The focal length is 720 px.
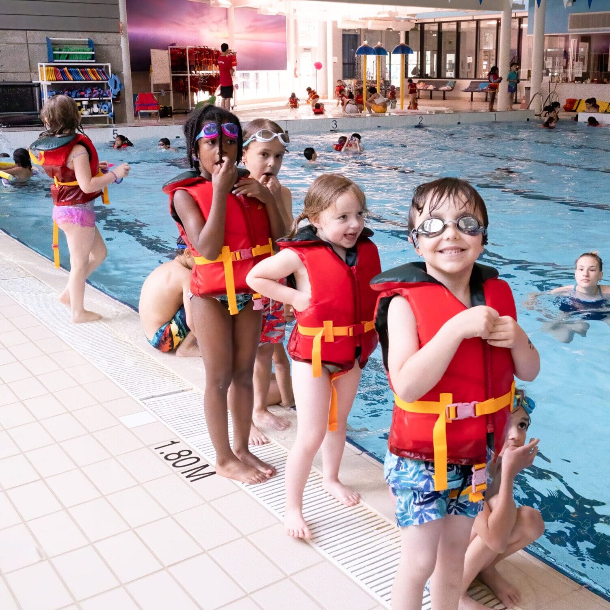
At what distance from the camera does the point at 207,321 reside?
2787 mm

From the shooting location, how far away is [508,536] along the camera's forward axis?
202 centimetres

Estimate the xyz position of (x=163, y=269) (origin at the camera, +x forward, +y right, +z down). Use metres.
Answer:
(4.39, -0.86, -0.22)

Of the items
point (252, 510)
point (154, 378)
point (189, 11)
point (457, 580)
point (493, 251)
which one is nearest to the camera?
point (457, 580)

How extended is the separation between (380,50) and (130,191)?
500 inches

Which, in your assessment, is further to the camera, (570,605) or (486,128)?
(486,128)

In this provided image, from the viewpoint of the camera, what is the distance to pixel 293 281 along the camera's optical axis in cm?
244

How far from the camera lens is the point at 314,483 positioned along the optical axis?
2.90 metres

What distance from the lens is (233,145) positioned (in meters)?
2.67

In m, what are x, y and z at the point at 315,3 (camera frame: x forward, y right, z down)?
(19.20, 0.29, -8.01)

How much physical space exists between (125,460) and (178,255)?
1699mm

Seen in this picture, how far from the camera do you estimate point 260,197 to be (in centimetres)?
275

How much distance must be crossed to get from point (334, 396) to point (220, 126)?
105 cm

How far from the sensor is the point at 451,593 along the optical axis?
189cm

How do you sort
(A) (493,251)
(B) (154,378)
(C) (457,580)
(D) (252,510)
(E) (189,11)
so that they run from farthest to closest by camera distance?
(E) (189,11), (A) (493,251), (B) (154,378), (D) (252,510), (C) (457,580)

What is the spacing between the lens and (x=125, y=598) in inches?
86.7

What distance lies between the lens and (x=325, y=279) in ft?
7.61

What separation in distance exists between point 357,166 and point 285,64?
17244 millimetres

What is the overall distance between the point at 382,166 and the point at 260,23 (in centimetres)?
1550

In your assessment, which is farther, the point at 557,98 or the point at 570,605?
the point at 557,98

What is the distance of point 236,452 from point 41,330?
223 centimetres

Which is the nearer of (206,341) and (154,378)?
(206,341)

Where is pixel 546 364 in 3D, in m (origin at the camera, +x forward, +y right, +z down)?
(5.06, 1.68, 0.41)
